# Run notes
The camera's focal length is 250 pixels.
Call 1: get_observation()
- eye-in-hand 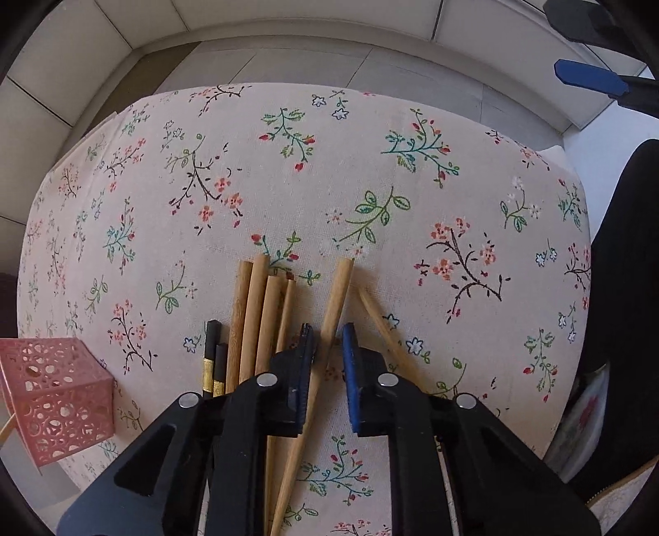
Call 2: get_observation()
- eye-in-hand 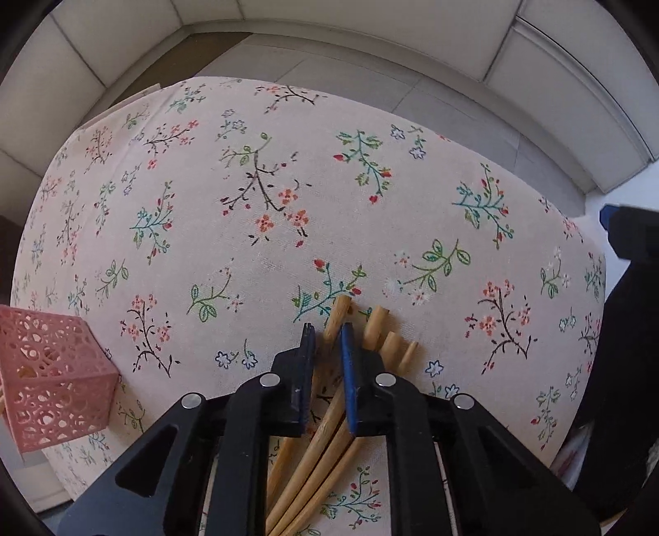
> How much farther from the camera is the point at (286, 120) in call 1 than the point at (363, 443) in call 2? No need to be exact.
3 cm
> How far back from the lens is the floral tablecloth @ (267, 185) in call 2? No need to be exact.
roughly 14 cm
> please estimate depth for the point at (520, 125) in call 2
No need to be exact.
roughly 42 cm
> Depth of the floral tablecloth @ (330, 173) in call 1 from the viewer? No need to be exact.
roughly 13 cm
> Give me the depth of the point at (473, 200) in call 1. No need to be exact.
roughly 13 cm
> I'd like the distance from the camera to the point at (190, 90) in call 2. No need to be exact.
roughly 17 cm
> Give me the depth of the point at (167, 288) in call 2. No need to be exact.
roughly 13 cm
